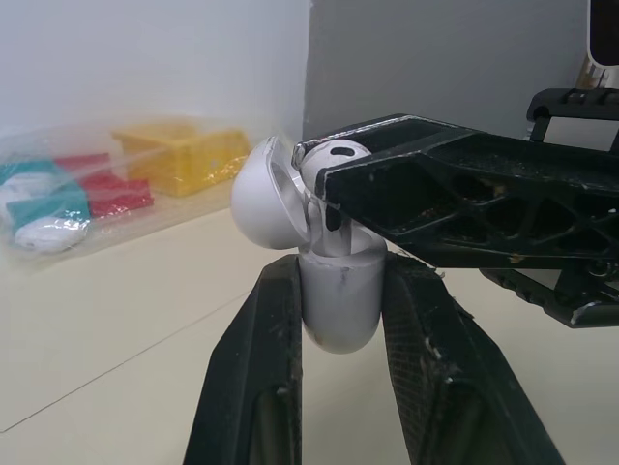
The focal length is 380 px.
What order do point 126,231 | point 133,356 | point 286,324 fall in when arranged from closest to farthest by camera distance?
point 286,324
point 133,356
point 126,231

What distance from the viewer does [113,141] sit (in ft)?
1.655

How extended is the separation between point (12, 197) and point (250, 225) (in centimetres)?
43.6

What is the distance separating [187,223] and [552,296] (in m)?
0.390

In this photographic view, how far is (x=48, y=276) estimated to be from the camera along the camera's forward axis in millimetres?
323

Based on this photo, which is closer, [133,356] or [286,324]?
[286,324]

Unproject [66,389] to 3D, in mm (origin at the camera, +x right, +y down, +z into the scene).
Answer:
(-144, 92, 221)

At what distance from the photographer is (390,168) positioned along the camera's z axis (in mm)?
67

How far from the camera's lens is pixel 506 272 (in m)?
0.107

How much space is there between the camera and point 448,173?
7.1 centimetres

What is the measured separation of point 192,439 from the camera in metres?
0.053

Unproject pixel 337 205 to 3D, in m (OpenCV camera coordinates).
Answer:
(0.005, -0.005, 0.072)

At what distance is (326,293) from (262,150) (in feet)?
0.112

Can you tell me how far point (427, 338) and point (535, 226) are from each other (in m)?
0.034

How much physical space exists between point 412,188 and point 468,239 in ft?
0.056

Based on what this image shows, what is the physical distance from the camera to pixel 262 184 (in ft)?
0.245

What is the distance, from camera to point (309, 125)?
88.4 centimetres

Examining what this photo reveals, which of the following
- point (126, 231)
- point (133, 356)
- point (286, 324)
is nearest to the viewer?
point (286, 324)

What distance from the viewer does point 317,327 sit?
8.8 centimetres

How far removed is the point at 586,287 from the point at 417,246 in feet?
0.145

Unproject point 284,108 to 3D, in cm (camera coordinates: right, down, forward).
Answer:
(-5.7, -27.2, 83.4)

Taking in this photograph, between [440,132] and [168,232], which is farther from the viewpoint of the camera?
[168,232]
